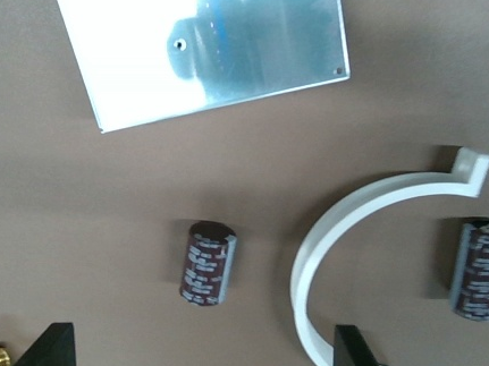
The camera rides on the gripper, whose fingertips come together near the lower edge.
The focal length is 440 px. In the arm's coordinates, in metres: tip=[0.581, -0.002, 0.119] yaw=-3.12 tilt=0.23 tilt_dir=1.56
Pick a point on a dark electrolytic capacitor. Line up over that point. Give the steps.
Dark electrolytic capacitor: at (211, 240)
Spot straight below the gripper: (217, 215)
Offset right in the picture ≈ -0.002 m
Offset up in the picture ≈ -0.006 m
Picture right, in the arm's axes = (cos(yaw), sin(yaw)) = (cos(-3.12), sin(-3.12)) = (-1.000, -0.022)
Picture up, in the arm's axes = (-sin(yaw), cos(yaw)) = (0.022, -1.000)
Move = offset right × picture right + offset up × picture up = -0.002 × (-1.000, -0.022) + (-0.006) × (0.022, -1.000) = (0.002, 0.006) m
New position = tip + move = (0.581, -0.002) + (0.002, 0.006) = (0.583, 0.004) m
Length of the move = √(0.002² + 0.006²) = 0.006 m
Already lined up (within 0.02 m)? 0.006 < 0.02, so yes
